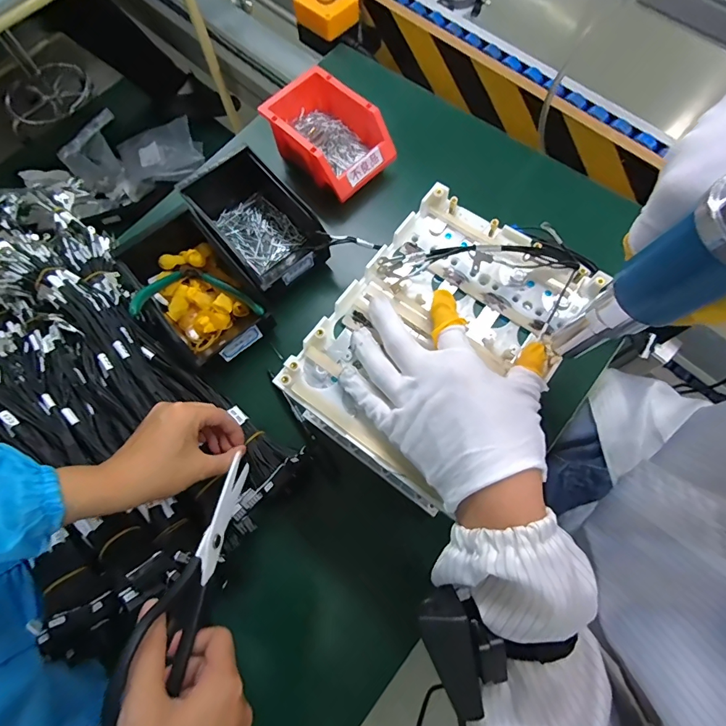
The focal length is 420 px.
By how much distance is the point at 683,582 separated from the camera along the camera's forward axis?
0.910ft

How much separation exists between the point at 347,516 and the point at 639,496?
0.955 ft

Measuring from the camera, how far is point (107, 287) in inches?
19.97

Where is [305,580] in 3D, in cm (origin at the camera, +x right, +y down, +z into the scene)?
(-6.1, 23.4, 45.1)

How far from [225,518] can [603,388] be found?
1.473ft

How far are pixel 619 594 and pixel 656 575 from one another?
3.0 centimetres

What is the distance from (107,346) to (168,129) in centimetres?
128.7

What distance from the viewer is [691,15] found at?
2.612ft

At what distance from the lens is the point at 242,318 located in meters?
0.517

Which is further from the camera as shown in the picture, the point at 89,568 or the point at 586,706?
the point at 89,568

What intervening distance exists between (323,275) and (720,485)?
44.8 centimetres

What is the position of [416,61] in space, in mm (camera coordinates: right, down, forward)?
(91, -513, 715)

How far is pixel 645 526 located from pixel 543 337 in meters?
0.159

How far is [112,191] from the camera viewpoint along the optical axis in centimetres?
136.0

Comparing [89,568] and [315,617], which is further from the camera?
[315,617]

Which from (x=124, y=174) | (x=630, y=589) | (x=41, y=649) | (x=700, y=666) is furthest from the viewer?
(x=124, y=174)

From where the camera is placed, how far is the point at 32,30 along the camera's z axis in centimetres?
168.7

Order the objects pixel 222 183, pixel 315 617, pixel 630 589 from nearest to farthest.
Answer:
pixel 630 589, pixel 315 617, pixel 222 183

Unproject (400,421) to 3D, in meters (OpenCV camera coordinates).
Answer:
(0.027, 0.042, 0.301)

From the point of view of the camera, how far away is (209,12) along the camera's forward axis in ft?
4.603

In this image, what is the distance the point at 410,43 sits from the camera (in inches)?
27.31

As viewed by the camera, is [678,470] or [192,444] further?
[192,444]

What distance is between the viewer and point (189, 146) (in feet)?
4.413
